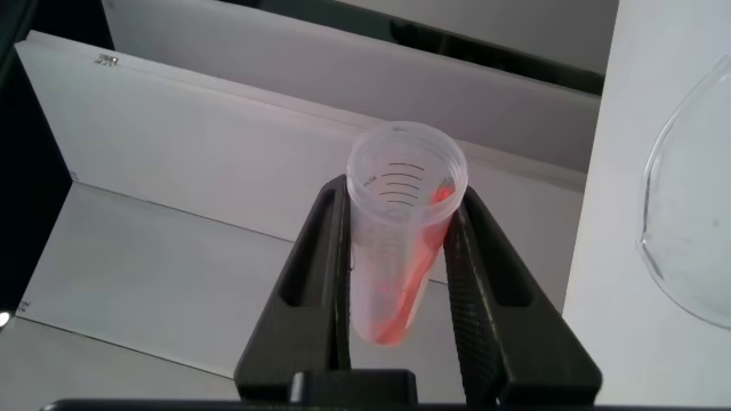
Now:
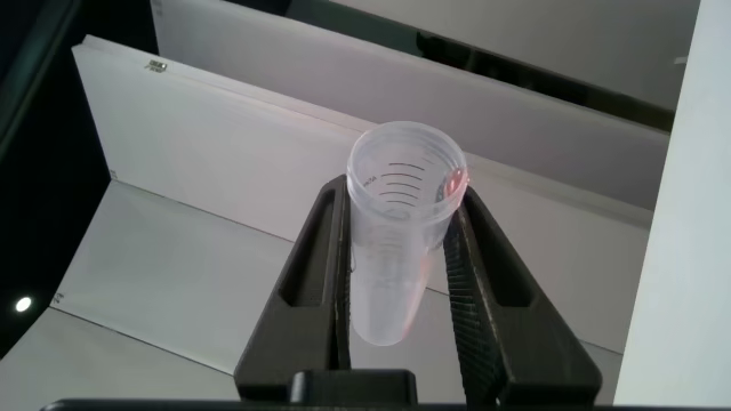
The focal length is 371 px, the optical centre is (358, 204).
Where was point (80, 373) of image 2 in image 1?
[51, 383]
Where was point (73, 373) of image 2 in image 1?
[43, 383]
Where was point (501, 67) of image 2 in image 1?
[472, 50]
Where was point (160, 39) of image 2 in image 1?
[112, 31]
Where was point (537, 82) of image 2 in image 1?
[508, 64]
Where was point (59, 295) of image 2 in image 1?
[25, 303]
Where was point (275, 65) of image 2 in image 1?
[238, 55]
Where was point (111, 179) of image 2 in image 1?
[72, 182]
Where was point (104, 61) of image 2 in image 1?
[51, 56]
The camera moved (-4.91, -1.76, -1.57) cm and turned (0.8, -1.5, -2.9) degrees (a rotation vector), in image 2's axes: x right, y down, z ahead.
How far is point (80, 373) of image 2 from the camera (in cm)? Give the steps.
Same point in image 1: (51, 383)
Lens distortion: small
Corrected for the turn = (51, 383) rotated by (-0.8, 1.5, 2.9) degrees = (57, 370)
Shift in x = 57 - 80 = -23 px
Pixels from centre = 57 - 358 = -301 px
Depth = (focal length * move right - pixels from centre * move ahead) / shift = (371 * (-4.91) - (-301) * (-1.57)) / (-23) = (-1821.61 - 472.57) / (-23) = -2294.18 / (-23) = 99.7 cm
